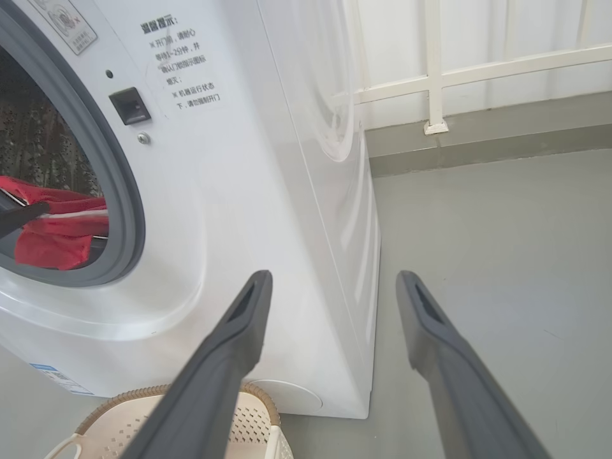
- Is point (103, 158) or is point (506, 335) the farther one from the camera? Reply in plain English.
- Of the pair point (103, 158) and point (506, 335), the one farther out is point (506, 335).
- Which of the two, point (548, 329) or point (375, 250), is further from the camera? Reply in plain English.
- Checking point (548, 329) against point (375, 250), the farther from the camera turns out to be point (375, 250).
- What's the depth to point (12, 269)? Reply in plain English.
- The camera depth at point (12, 269) is 38.7 centimetres.
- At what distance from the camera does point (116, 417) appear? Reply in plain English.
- Point (116, 417) is at a depth of 43.0 centimetres.
